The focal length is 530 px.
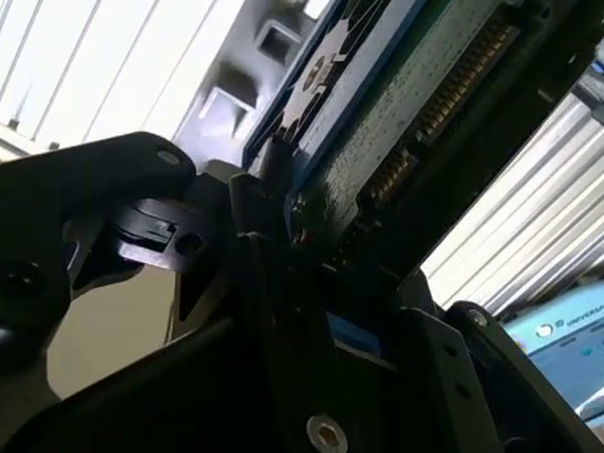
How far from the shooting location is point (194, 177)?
0.116 m

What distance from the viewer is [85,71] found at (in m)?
0.454

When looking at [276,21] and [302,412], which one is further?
[276,21]

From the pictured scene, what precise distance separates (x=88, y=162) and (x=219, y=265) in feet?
0.103

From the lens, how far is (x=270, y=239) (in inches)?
4.00

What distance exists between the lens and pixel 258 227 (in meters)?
0.106

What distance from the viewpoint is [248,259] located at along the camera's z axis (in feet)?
0.306

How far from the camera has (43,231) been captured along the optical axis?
0.078m

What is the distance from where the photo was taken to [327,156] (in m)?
0.126

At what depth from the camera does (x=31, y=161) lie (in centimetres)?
8.9

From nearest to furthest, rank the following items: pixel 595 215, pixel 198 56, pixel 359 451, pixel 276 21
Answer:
pixel 359 451
pixel 276 21
pixel 198 56
pixel 595 215

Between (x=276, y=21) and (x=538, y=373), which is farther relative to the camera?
(x=276, y=21)

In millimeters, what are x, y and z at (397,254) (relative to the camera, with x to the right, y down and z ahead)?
(19, 6, 107)

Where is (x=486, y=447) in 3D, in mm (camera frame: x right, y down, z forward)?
(27, 33, 80)

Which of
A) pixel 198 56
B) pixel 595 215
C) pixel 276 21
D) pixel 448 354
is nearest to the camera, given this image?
pixel 448 354

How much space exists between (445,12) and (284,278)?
63 millimetres

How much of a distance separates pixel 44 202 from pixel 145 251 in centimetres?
2.8

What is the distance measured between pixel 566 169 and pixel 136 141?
1.636ft

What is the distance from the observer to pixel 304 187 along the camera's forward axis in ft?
0.427

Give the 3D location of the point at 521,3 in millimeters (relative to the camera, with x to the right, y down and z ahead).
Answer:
(37, -38, 88)

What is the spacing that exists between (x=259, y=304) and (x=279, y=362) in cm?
1.1

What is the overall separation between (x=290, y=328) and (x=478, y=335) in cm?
5.2

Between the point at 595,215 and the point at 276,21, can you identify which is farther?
the point at 595,215
